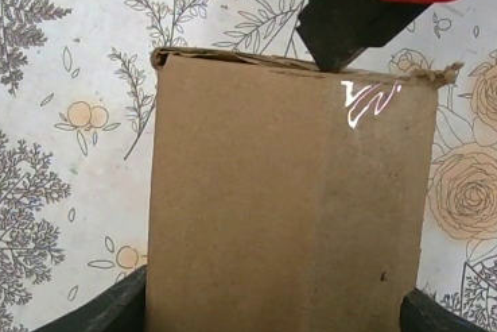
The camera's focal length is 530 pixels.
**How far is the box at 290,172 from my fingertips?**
The box at 290,172 is located 4.5 cm from the end effector's fingertips.

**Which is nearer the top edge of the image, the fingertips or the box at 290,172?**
The box at 290,172 is nearer the top of the image than the fingertips.

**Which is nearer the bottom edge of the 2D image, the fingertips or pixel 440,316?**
Pixel 440,316 is closer to the bottom edge than the fingertips.

